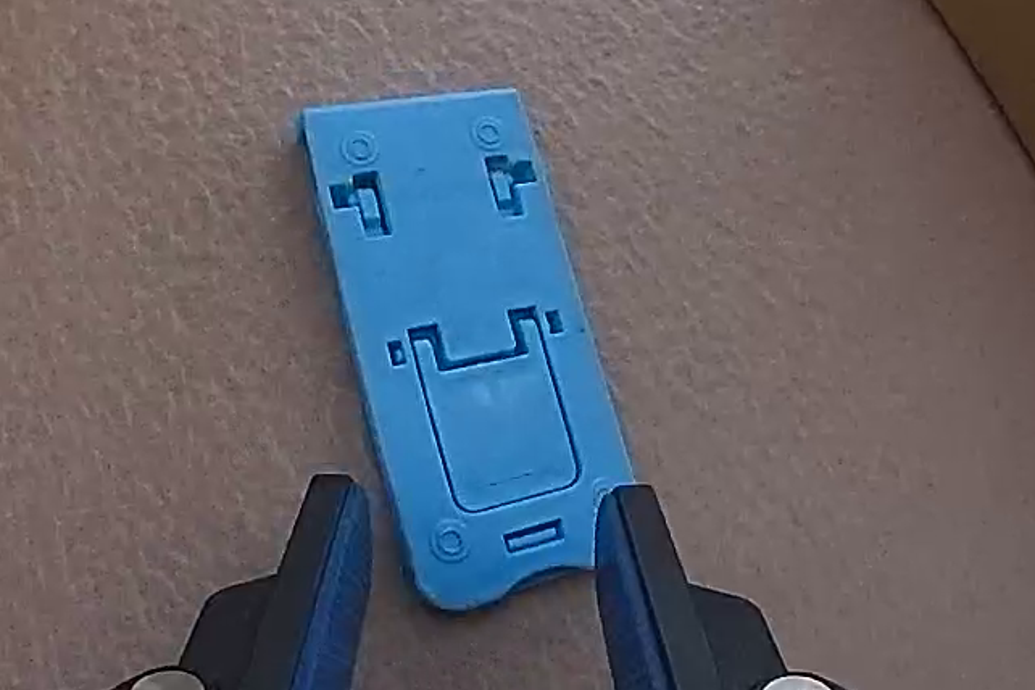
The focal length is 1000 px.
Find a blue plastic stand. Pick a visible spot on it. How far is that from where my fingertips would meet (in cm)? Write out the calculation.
Where the fingertips would meet: at (482, 504), depth ≈ 13.1 cm
Blue plastic stand: at (473, 344), depth ≈ 14.3 cm
Ahead = object depth - fingertip depth = 14.3 - 13.1 = 1.2 cm
Right of the fingertips ≈ -0.1 cm
Down from the fingertips ≈ -2.1 cm
Distance = √(ahead² + right² + down²) = √(1.2² + (-0.1)² + (-2.1)²) = 2.4 cm
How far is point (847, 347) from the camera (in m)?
0.170
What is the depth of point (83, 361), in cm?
13.2
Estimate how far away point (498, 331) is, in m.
0.145
